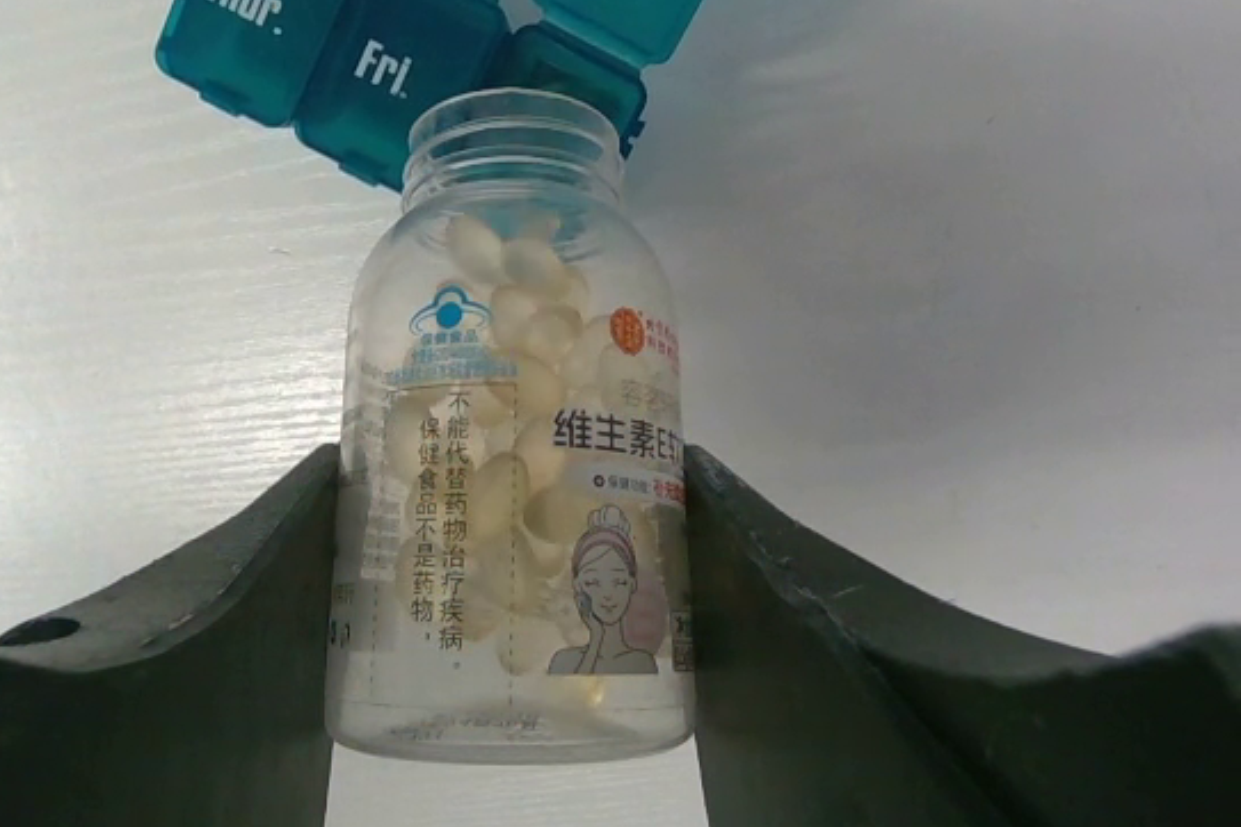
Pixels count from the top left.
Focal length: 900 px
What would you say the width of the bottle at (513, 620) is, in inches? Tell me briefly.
The span of the bottle at (513, 620) from edge to edge is 1.9 inches.
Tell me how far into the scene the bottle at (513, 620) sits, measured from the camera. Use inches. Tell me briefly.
The z-distance from the camera to the bottle at (513, 620) is 4.1 inches.
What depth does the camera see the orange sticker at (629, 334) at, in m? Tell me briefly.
The orange sticker at (629, 334) has a depth from the camera of 0.122 metres.
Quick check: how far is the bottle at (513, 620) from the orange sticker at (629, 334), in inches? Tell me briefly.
The distance of the bottle at (513, 620) from the orange sticker at (629, 334) is about 1.6 inches.
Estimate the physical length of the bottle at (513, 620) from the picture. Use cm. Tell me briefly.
At full length, the bottle at (513, 620) measures close to 9.3 centimetres.
